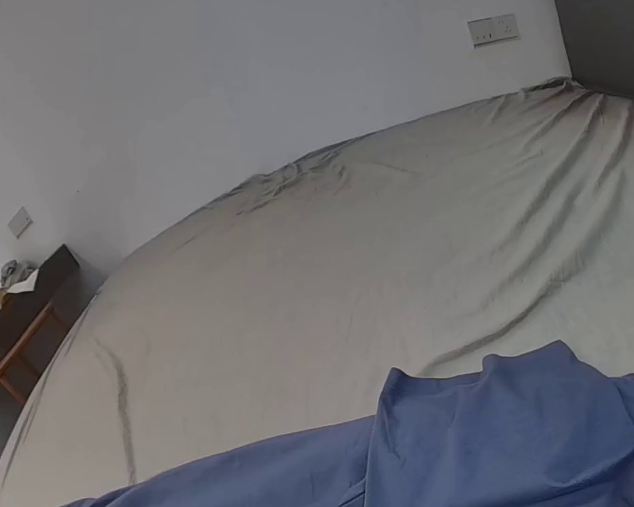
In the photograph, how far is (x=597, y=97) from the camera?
0.906m

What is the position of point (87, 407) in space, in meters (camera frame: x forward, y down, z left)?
(0.663, 0.263, 0.479)

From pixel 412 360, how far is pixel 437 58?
1247 millimetres

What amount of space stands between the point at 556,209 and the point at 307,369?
406 millimetres

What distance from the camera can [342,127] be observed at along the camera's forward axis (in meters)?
1.413

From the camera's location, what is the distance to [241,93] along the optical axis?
1.383m

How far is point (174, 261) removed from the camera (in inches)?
44.29

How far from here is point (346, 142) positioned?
140.0 centimetres

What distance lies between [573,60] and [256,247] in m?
1.229

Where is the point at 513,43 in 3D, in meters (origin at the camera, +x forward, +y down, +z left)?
(1.178, -0.813, -0.630)

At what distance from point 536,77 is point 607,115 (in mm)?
577

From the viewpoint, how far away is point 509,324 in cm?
34.1

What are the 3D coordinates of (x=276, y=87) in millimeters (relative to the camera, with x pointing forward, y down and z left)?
(1364, -604, 171)

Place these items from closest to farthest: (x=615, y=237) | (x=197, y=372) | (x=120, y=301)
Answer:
(x=615, y=237) < (x=197, y=372) < (x=120, y=301)

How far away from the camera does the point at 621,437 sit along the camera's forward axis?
0.511ft

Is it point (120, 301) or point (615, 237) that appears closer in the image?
point (615, 237)

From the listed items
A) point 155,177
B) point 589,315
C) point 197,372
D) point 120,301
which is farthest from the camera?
point 155,177

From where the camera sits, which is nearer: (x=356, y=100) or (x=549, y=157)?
(x=549, y=157)

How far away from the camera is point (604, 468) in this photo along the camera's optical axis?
14.3cm

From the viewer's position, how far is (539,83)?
1224 millimetres

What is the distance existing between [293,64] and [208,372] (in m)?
1.154

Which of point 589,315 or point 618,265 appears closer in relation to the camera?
point 589,315

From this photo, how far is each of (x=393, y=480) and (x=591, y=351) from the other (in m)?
0.211
